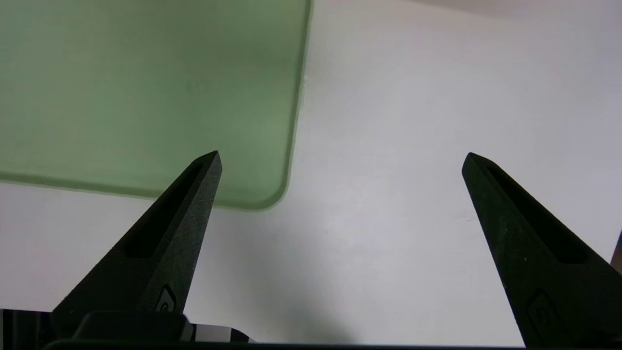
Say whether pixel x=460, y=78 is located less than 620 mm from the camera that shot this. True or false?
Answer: true
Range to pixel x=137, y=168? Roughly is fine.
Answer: 313 mm
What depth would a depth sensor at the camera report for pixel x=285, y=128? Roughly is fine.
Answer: 319 mm
